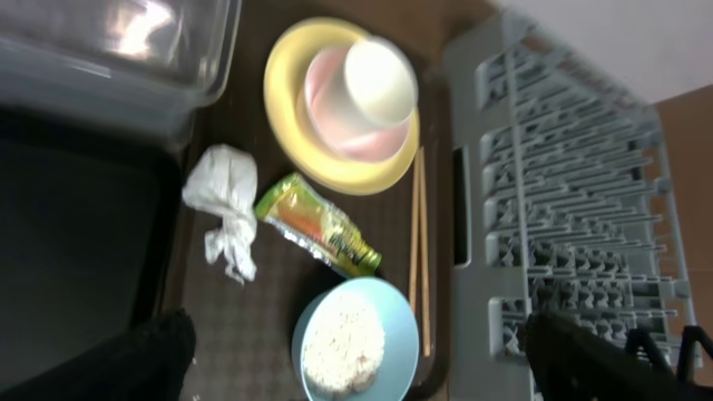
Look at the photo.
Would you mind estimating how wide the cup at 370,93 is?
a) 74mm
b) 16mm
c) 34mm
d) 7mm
a
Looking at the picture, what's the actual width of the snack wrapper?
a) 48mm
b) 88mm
a
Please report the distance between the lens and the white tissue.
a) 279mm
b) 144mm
a
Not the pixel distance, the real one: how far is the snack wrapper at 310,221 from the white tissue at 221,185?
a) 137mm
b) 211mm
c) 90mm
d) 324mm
c
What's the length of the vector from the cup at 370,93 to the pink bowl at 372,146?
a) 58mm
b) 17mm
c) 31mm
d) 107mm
a
